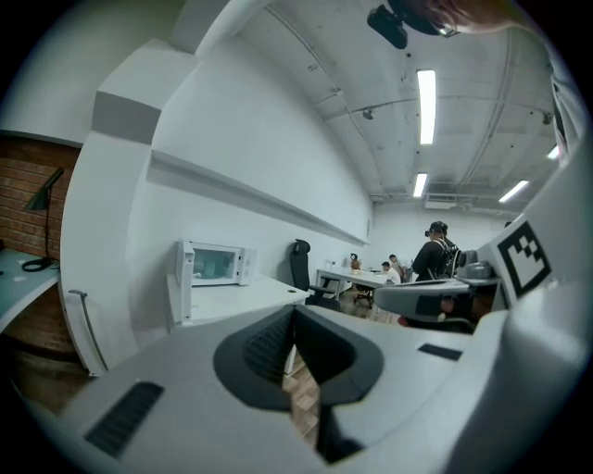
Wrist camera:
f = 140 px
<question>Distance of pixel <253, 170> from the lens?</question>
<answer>0.99 m</answer>
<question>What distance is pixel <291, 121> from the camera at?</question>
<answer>1.24 m</answer>
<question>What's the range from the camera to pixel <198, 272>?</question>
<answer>0.69 m</answer>
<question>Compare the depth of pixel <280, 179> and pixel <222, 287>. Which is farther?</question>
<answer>pixel <280, 179></answer>
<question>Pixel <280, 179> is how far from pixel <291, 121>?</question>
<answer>0.72 m</answer>
